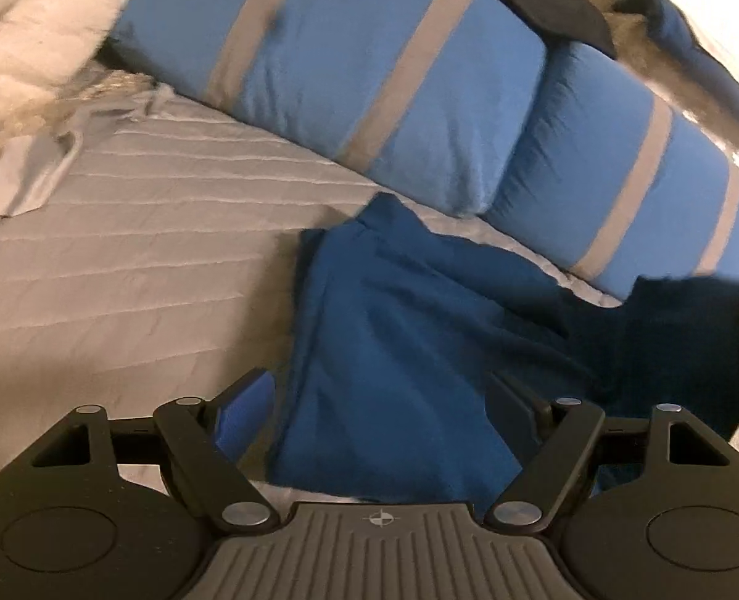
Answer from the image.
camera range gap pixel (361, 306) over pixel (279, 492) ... 104 mm
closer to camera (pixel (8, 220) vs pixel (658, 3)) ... Pixel (8, 220)
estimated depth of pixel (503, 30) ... 513 mm
